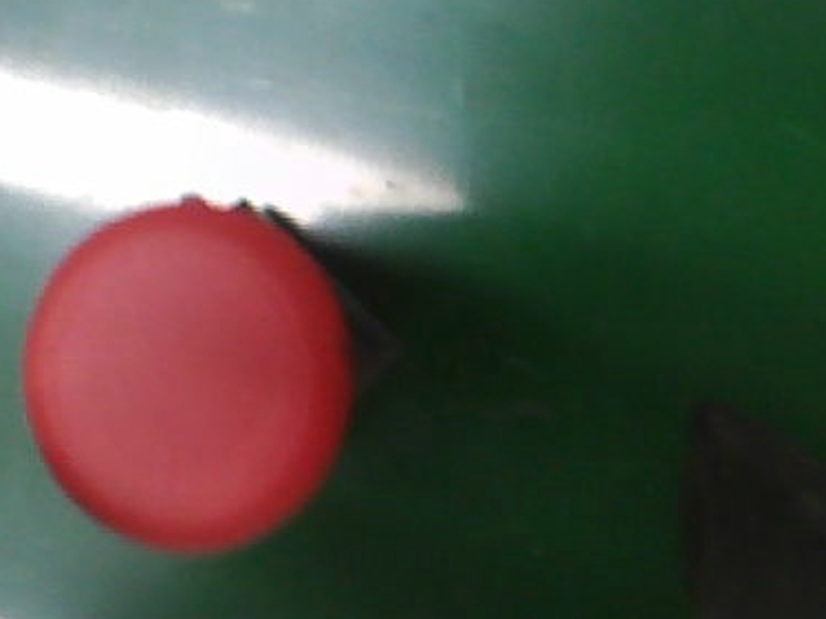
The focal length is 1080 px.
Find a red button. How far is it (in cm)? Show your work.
Position in the image: (186, 371)
Edges: (188, 201), (188, 551)
Apparent span = 551 - 201 = 350 px
True span ~ 4.0 cm
Distance from the camera = focal length * true span / apparent span = 1080 * 4.0 / 350 = 12.3 cm
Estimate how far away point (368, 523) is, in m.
0.19
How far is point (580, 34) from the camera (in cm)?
19.4
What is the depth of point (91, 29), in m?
0.20
